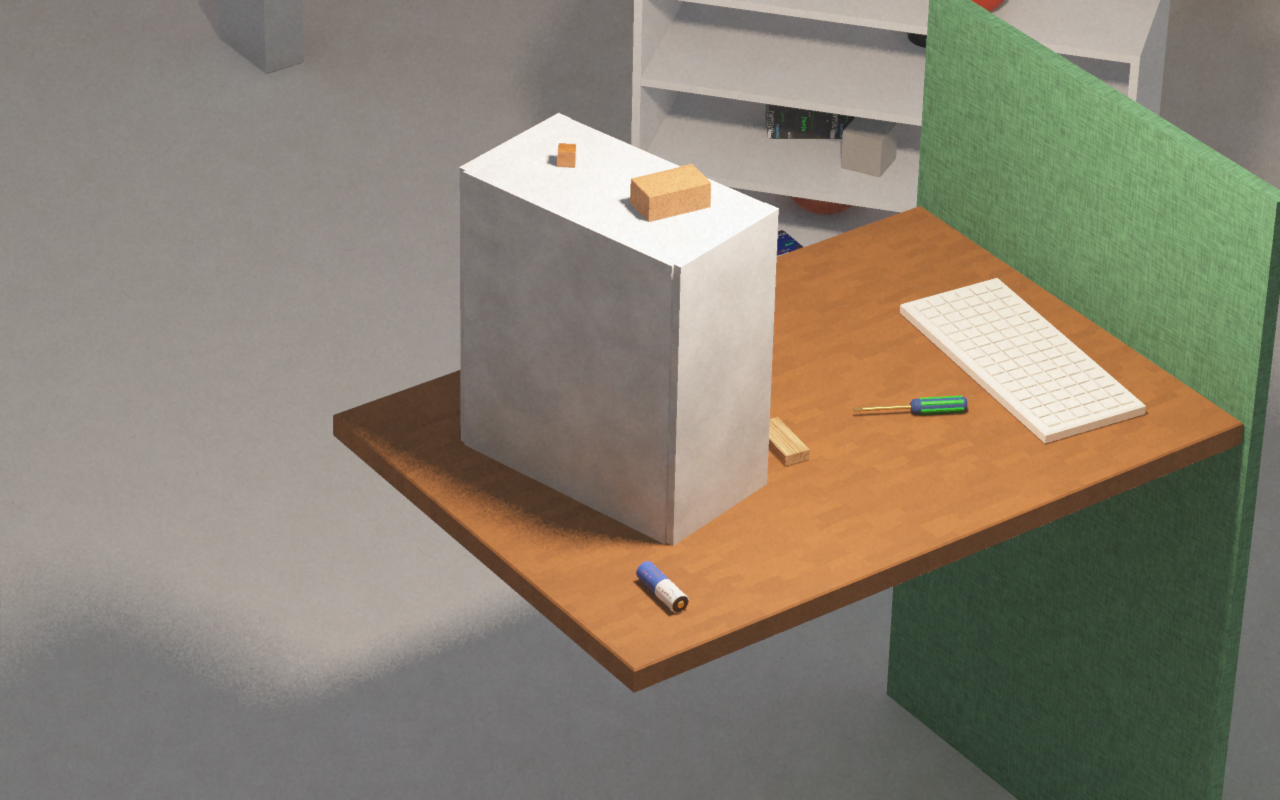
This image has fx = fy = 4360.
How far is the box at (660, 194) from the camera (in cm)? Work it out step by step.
Physical size ≈ 8.4 cm
Opposite edges: (630, 202), (711, 183)
Size in pixels = √((711 - 630)² + (202 - 183)²) = 83 px
Distance from the camera = focal length · physical size / size in pixels = 4360 · 8.4 / 83 = 441.3 cm
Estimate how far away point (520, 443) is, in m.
4.622
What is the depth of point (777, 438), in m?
4.679
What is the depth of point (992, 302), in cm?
492.0
